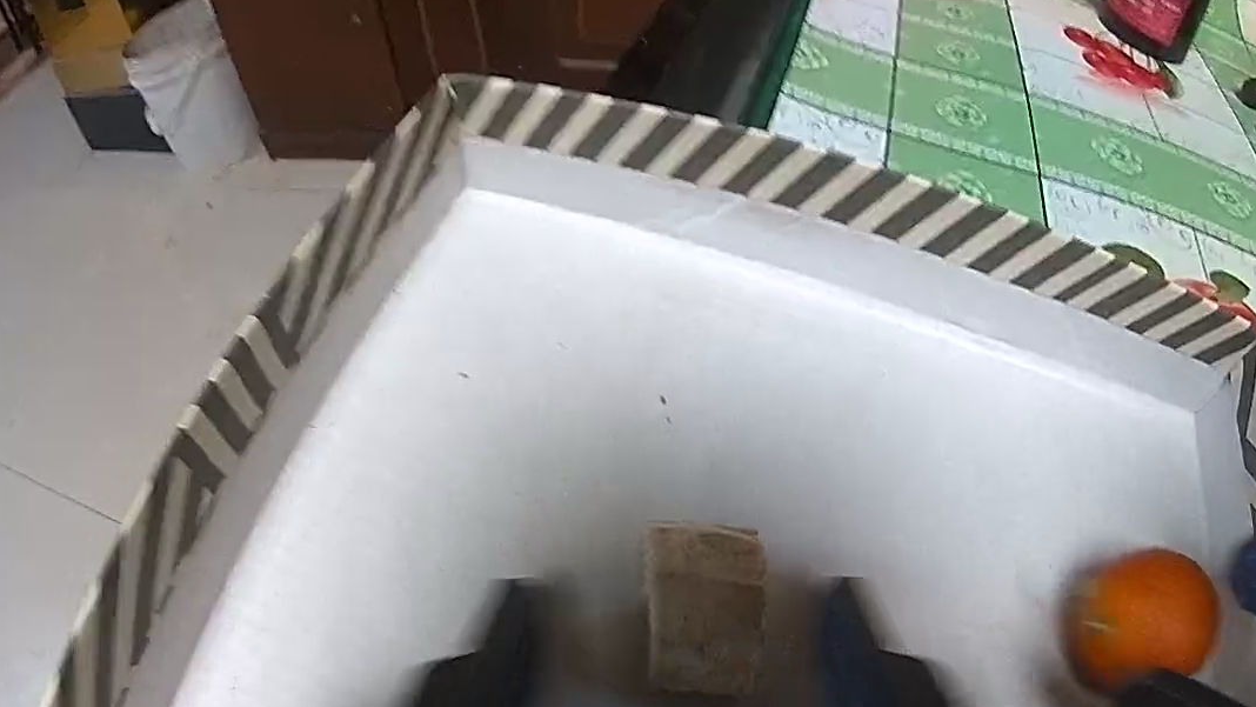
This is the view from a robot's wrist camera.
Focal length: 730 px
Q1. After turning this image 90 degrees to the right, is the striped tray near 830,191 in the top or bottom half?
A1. bottom

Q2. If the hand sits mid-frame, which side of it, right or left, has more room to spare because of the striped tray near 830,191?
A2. left

